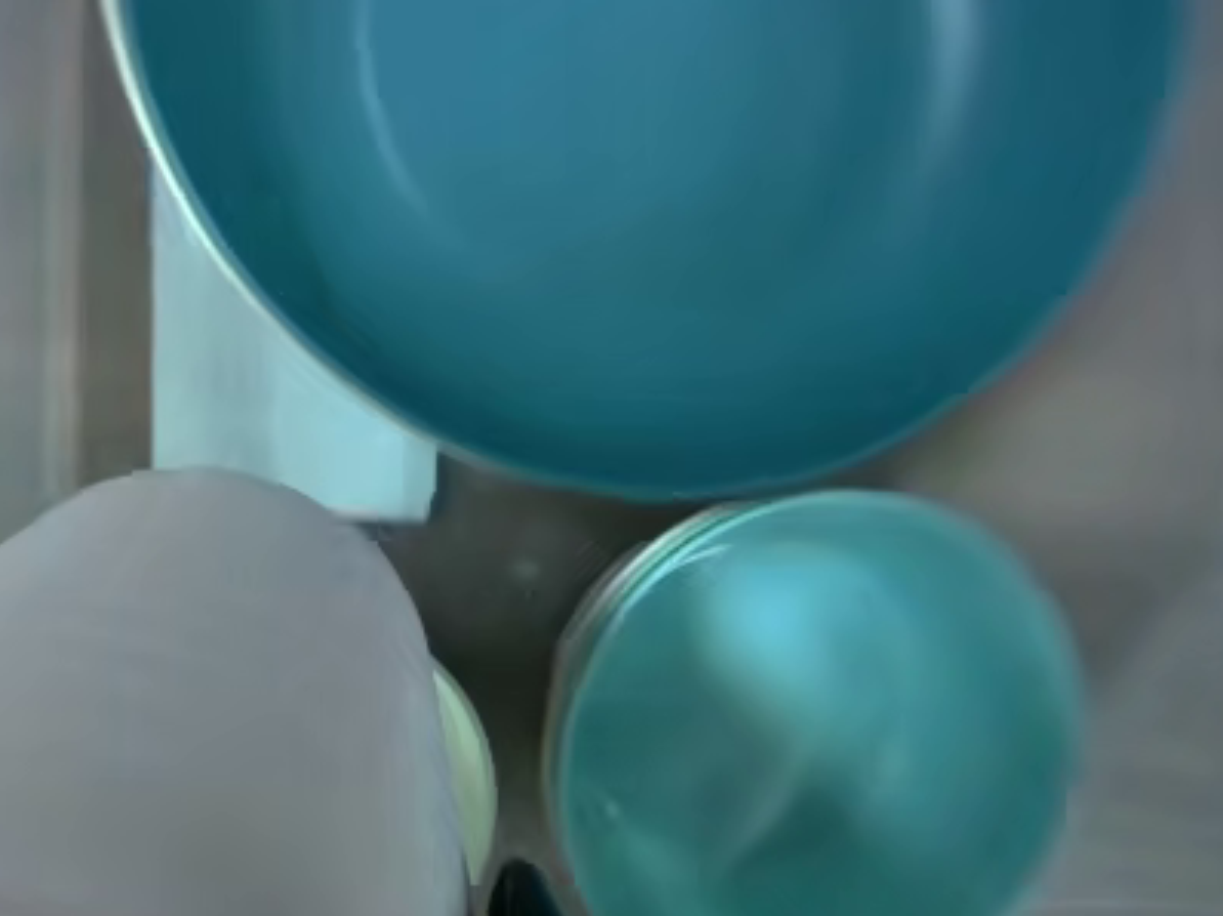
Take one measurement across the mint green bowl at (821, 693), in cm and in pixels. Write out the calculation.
True size ≈ 12.3 cm
Edges: (548, 757), (1077, 757)
Apparent size = 1077 − 548 = 529 px
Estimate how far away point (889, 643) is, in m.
0.26
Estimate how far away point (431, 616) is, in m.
0.27
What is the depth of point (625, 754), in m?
0.27
